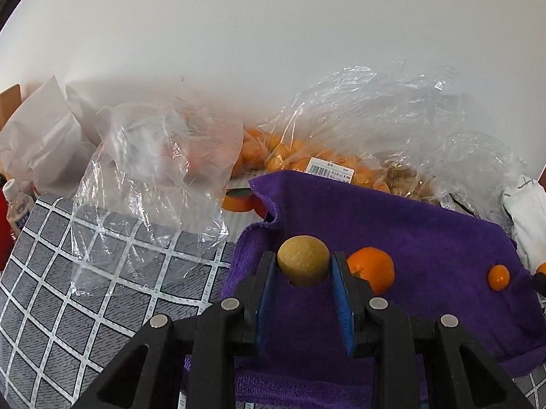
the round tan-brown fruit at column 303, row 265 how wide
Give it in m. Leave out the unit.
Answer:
0.024
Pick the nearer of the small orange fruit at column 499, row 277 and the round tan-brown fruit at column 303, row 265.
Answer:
round tan-brown fruit
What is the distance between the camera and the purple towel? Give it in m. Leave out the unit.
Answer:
0.259
